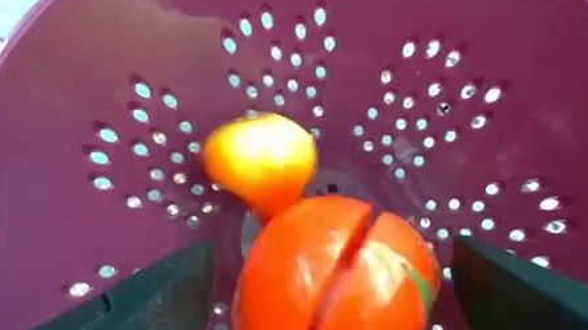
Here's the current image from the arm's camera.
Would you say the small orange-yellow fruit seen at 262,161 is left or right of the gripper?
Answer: Left.
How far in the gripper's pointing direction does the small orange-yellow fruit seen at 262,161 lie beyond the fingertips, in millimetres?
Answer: 19 mm.
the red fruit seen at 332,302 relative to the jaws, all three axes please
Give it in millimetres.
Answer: 4 mm left, 0 mm down and 17 mm back.
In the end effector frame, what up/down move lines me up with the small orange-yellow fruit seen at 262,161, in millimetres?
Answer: 20 mm up.
